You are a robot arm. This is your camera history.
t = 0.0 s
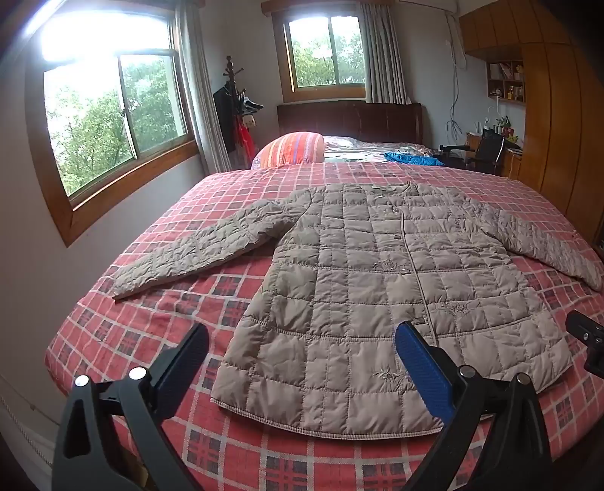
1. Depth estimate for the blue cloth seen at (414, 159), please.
around 1.65 m
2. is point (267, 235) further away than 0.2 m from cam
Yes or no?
yes
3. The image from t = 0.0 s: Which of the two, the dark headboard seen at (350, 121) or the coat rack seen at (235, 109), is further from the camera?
the dark headboard
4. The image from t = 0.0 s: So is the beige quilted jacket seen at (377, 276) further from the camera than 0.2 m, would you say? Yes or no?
yes
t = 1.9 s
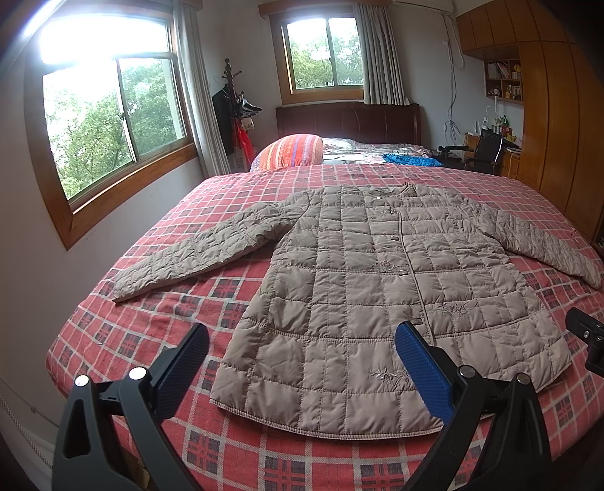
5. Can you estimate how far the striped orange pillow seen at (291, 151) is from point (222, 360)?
around 1.55 m
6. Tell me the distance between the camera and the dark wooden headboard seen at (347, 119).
around 2.35 m
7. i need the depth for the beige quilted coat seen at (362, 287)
around 0.31 m
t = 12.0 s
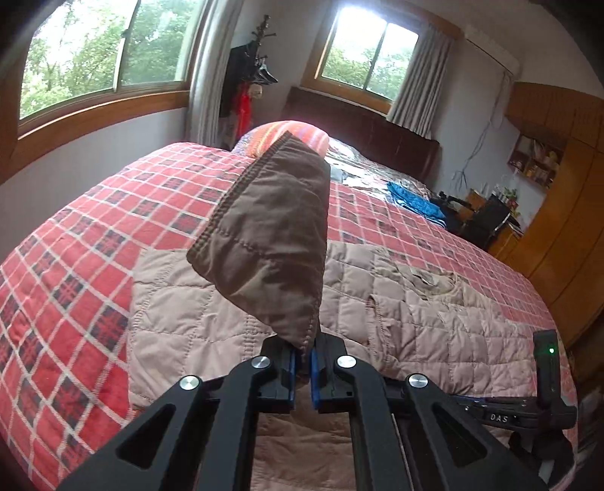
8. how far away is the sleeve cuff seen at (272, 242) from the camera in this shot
around 0.09 m
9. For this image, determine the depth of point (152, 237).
around 0.28 m
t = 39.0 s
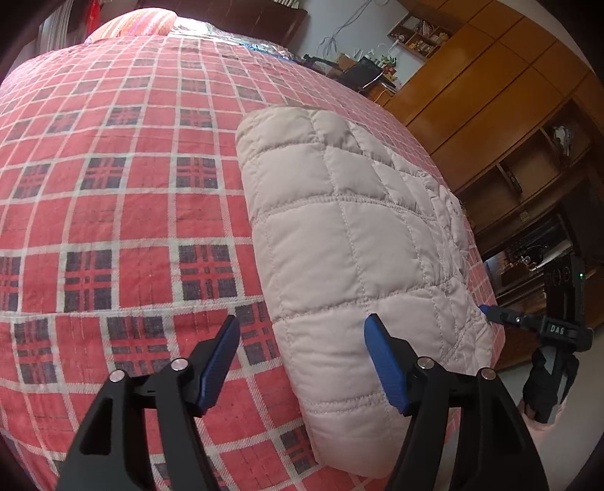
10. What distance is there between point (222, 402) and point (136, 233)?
around 0.13 m
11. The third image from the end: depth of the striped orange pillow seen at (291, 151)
around 1.53 m
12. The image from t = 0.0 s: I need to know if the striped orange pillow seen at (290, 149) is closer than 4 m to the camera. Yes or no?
yes
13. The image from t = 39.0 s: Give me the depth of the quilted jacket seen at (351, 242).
around 0.14 m
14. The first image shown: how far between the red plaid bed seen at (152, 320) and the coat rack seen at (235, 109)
around 2.32 m
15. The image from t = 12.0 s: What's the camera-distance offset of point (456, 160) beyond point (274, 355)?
around 2.03 m
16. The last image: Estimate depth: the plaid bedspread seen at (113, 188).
around 0.14 m
